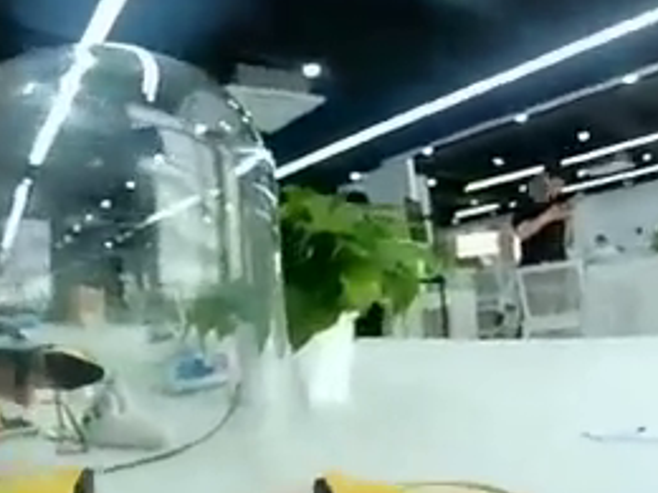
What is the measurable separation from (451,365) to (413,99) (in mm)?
3891

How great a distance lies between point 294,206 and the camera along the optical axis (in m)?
0.739

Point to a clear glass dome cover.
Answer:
(97, 241)

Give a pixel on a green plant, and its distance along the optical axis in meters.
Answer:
[350, 266], 0.694 meters

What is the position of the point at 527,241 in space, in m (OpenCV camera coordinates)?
(1.353, -0.020, 3.458)

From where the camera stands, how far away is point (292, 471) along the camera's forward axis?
481 millimetres

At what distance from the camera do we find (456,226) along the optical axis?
5.601 metres

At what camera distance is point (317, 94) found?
420.5 cm

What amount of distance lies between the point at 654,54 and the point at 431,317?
3016 millimetres

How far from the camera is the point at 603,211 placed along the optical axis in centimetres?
516.2

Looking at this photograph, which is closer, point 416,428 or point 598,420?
point 598,420

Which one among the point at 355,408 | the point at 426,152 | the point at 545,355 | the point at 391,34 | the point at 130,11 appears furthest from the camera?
the point at 426,152

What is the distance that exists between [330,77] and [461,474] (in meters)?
4.023

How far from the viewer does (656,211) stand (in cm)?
472.8

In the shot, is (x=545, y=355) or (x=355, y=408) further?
(x=545, y=355)

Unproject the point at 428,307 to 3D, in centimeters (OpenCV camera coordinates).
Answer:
(82.5, 49.2, 431.6)

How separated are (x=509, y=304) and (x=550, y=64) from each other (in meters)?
2.124

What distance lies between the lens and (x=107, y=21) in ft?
9.398

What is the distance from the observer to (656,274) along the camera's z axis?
3.359ft
